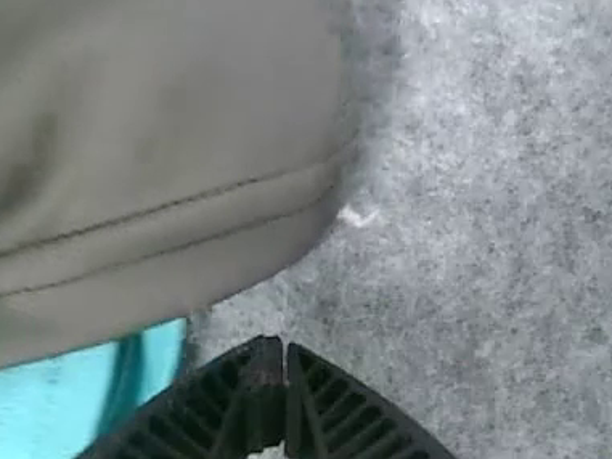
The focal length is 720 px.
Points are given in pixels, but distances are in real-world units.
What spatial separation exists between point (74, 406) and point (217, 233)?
0.039 m

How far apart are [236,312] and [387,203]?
3.6 cm

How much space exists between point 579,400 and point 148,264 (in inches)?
3.25

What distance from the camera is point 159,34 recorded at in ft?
0.428

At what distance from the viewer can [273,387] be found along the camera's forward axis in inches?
4.53

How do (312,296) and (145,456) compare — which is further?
(312,296)

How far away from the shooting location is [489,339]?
0.445 ft

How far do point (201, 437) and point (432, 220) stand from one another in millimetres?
62

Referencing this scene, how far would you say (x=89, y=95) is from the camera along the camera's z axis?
13.0cm

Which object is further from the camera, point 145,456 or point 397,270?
point 397,270

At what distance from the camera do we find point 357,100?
0.144 metres

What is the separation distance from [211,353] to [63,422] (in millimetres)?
29

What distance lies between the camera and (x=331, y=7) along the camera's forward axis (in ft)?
0.482

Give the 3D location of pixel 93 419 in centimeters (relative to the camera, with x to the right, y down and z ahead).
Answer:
(-3.6, 3.3, 12.6)

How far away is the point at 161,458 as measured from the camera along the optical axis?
9.7cm

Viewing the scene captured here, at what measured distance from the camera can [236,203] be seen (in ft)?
0.419

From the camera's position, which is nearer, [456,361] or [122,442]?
[122,442]

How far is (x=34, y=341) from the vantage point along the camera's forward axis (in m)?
0.126

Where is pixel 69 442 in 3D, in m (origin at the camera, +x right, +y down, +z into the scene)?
(-0.040, 0.036, 0.125)

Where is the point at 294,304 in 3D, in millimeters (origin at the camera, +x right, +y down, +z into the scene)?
(-2, 14, 140)
